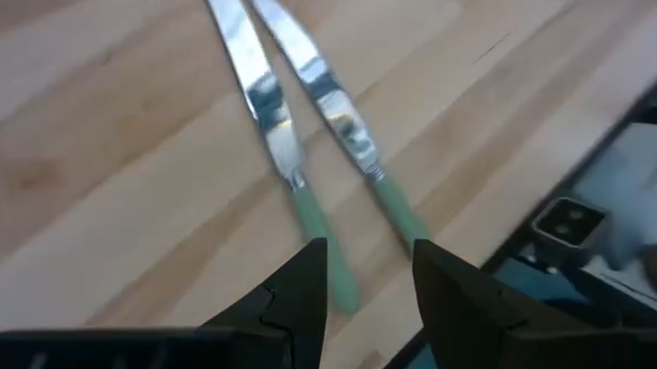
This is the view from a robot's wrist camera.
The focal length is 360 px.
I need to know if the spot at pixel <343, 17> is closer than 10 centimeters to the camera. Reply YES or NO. NO
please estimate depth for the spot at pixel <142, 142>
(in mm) Its depth is about 167 millimeters.
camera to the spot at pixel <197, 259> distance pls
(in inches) 7.6 inches.
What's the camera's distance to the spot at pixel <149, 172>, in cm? I'd estimate 17.1 centimeters.
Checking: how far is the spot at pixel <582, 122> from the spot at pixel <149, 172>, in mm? About 345 millimeters.
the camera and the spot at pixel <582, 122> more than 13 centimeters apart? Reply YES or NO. YES
